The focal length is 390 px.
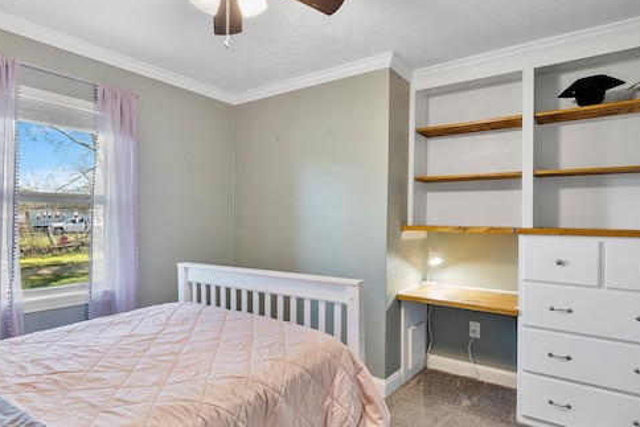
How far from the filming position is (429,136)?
3193mm

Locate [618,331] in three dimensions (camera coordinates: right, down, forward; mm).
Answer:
(1582, 625, 2048)

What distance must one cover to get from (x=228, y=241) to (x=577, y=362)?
275 cm

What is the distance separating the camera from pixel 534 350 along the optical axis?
2.28 metres

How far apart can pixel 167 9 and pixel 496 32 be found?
6.34 feet

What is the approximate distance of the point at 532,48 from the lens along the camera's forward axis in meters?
2.54

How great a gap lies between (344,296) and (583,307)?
1.35 m

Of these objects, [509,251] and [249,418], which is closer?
[249,418]

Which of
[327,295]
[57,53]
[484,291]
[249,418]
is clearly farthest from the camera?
[484,291]

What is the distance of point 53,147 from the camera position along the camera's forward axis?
99.5 inches

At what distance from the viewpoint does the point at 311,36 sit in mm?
2471

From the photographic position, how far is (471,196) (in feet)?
10.00

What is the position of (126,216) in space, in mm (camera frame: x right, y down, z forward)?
(-1348, 20, 2720)

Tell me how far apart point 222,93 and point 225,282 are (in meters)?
1.85

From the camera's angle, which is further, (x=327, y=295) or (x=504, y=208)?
(x=504, y=208)

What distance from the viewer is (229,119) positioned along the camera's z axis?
3623mm

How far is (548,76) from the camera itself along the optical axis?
2.71 metres

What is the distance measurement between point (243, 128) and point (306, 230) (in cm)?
117

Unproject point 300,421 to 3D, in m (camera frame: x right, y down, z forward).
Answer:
(-0.07, 0.77, 1.43)

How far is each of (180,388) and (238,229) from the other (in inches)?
94.9

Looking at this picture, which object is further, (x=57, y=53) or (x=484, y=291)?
(x=484, y=291)

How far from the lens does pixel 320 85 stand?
10.1 ft

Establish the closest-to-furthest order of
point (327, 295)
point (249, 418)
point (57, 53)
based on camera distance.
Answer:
1. point (249, 418)
2. point (327, 295)
3. point (57, 53)
